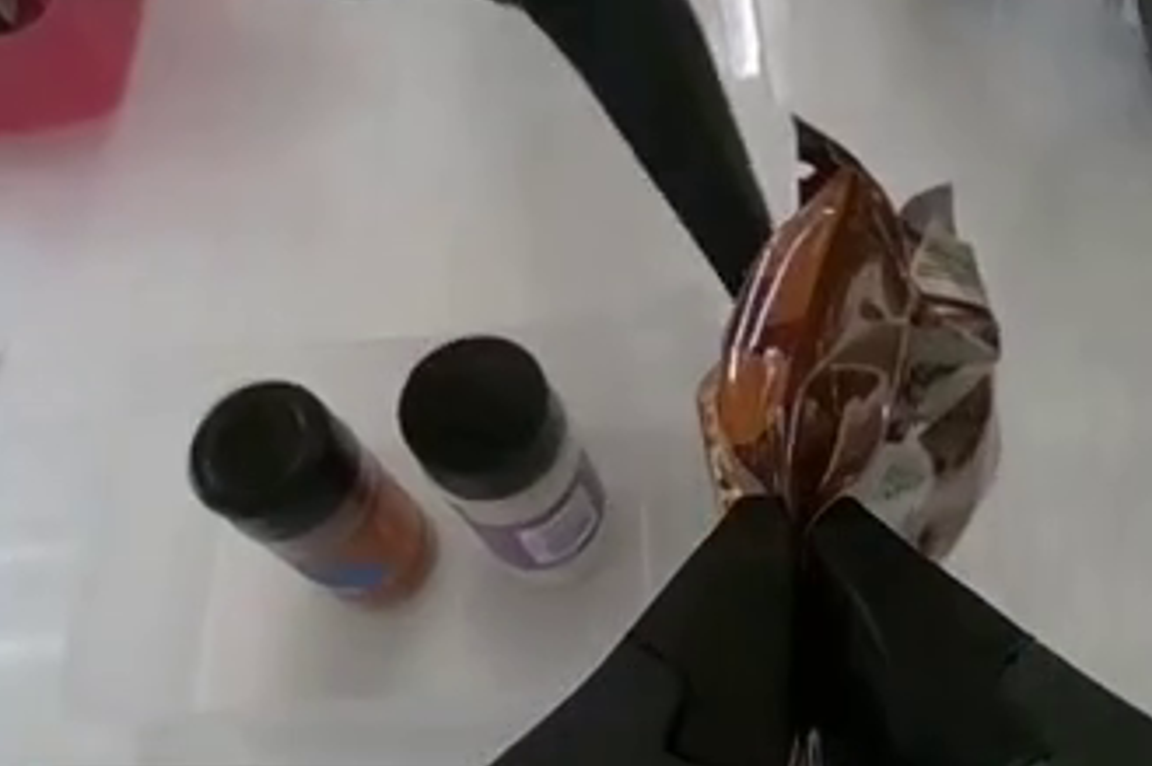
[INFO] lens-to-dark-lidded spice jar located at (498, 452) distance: 13 inches
